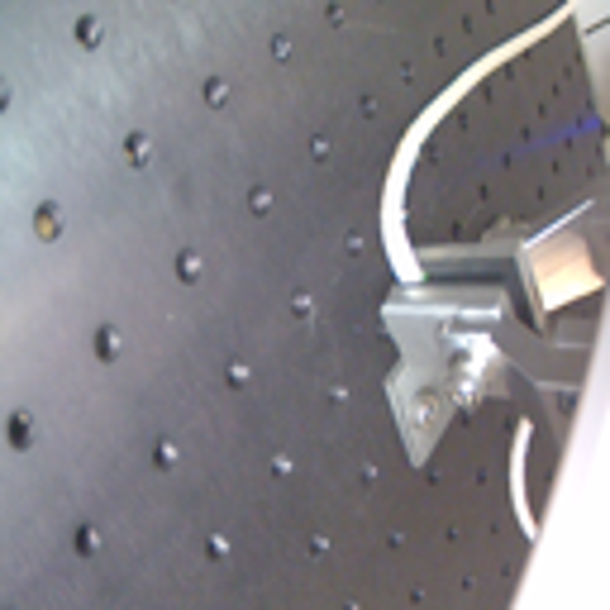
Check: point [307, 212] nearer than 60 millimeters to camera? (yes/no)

No.

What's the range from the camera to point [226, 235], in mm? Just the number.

128

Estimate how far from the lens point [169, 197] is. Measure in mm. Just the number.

118

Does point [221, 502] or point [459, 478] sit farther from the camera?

point [459, 478]

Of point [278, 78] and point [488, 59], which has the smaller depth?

point [278, 78]

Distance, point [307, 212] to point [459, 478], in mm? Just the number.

102

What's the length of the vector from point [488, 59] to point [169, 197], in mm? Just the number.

144

